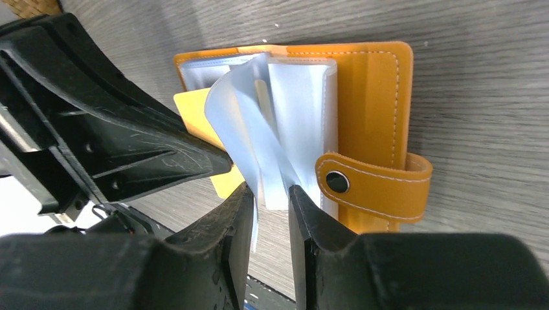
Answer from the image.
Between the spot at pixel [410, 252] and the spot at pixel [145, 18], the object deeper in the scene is the spot at pixel [145, 18].
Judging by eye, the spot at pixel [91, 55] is 15.2 centimetres from the camera.
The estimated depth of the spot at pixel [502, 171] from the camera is 10.6 centimetres.
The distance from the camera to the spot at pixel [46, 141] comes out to 13.7 centimetres.
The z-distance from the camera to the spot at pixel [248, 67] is 13.4 centimetres.
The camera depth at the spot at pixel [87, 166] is 15.6 centimetres.
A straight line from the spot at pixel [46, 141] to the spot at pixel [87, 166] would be 2.4 centimetres long.
